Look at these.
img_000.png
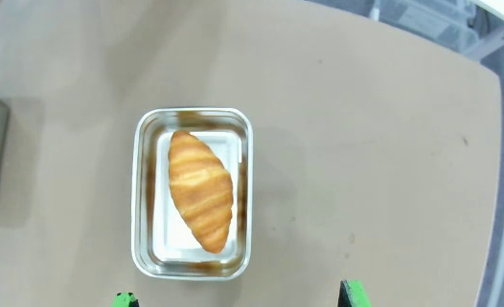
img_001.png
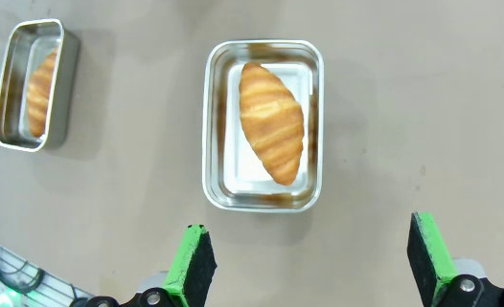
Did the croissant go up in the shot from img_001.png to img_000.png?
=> no
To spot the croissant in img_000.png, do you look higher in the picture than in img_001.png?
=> no
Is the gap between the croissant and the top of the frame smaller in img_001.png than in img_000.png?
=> yes
